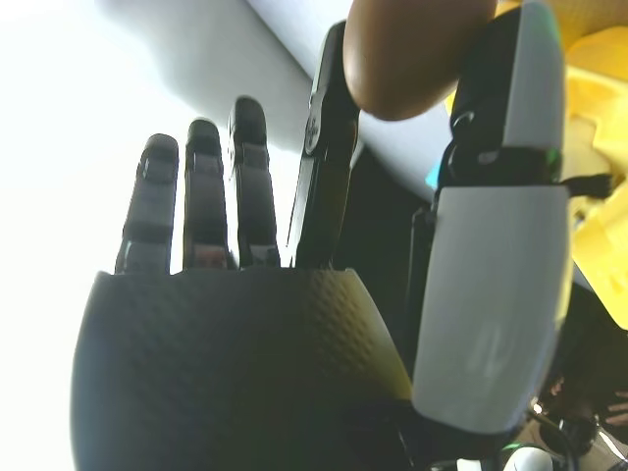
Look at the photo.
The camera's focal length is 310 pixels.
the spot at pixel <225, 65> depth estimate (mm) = 283
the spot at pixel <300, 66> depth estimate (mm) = 340
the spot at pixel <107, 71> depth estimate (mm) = 231
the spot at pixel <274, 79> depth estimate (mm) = 329
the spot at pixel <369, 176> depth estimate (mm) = 623
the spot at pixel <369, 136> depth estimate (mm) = 465
